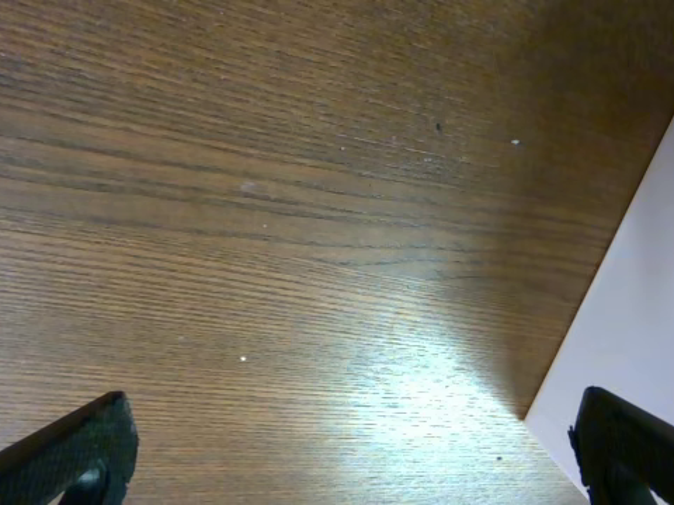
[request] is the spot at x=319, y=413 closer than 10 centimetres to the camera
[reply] no
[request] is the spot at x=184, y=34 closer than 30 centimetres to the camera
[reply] yes
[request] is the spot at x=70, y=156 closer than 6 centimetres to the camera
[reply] no
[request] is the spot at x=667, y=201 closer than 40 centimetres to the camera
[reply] yes
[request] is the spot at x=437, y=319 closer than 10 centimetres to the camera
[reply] no
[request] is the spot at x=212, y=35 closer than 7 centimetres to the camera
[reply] no
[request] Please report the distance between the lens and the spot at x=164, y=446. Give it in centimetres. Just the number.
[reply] 18.1
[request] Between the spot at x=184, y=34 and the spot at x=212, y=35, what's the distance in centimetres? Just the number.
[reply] 0.8
